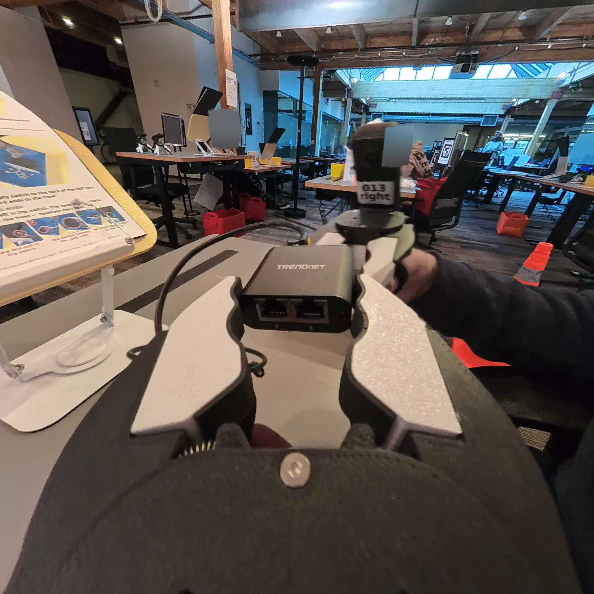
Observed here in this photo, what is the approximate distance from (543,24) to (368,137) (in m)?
7.181

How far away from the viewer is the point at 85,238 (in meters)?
0.351

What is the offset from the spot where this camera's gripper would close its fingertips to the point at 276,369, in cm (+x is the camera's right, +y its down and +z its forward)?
(-3.4, 12.8, 26.5)

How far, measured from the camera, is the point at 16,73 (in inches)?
175.56

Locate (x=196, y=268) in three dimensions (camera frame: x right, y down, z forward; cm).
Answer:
(-28.4, -8.1, 70.6)

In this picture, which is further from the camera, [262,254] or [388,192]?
[262,254]

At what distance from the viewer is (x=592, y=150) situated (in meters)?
4.526

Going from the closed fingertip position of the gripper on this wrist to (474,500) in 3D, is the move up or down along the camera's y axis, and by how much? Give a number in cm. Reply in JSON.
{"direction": "down", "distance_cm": 4.9}

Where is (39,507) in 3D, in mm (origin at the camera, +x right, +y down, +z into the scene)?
(-50, 40, 48)

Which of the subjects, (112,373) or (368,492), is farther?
(112,373)

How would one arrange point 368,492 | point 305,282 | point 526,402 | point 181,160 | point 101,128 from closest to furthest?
point 368,492, point 305,282, point 526,402, point 181,160, point 101,128

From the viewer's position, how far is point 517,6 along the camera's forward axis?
8.822 feet

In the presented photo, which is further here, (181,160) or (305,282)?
(181,160)

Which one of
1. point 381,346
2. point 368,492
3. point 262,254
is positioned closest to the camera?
point 368,492

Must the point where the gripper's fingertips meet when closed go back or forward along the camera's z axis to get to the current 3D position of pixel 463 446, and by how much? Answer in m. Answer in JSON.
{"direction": "back", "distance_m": 0.087}

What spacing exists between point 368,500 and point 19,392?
1.667 ft

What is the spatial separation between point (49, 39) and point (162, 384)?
28.288ft

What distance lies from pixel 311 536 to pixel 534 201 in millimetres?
5854

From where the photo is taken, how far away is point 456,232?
3750 millimetres

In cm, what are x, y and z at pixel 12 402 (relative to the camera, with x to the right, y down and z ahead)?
(-37.9, 14.1, 33.2)

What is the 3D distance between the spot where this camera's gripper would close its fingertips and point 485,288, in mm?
287

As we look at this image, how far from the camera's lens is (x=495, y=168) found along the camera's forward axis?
15.916ft

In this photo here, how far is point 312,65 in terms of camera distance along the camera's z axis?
3.106 metres

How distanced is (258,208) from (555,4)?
12.646ft

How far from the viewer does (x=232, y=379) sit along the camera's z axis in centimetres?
7.2

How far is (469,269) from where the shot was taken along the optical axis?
314 millimetres

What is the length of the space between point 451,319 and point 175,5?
7.712 m
